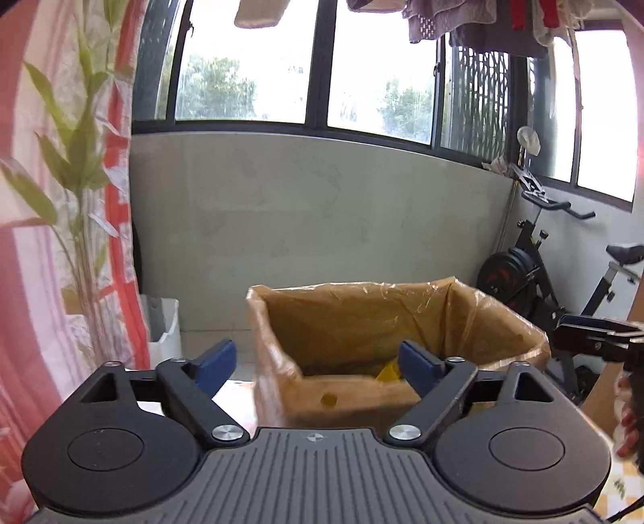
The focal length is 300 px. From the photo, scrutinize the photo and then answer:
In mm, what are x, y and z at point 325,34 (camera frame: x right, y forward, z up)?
(52, 1239, 1279)

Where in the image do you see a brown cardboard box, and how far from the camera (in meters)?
(362, 323), 0.390 meters

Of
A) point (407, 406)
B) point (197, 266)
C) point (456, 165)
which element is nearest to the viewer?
point (407, 406)

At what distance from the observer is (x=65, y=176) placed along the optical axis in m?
0.35

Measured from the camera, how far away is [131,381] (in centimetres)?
8.0

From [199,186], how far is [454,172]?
1382 millimetres

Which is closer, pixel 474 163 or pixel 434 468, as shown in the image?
pixel 434 468

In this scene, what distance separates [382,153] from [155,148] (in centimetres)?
109.8

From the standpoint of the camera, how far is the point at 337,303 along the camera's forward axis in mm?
377

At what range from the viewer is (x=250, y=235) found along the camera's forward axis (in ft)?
4.58

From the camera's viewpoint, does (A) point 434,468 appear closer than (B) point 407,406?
Yes

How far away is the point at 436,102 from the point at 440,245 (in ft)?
2.93

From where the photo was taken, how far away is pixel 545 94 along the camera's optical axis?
1.40 meters

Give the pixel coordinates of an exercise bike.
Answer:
[535, 282]

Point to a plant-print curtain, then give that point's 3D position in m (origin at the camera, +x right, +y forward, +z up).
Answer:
(60, 201), at (-0.415, 0.348, 0.118)

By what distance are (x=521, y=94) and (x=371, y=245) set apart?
5.661 feet

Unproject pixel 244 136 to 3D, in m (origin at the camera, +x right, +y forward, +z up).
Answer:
(-0.317, 1.230, 0.618)

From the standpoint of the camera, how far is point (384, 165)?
4.739ft

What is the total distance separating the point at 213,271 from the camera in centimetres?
140.5

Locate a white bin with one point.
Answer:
(169,326)

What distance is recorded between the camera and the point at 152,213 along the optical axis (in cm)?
122.3
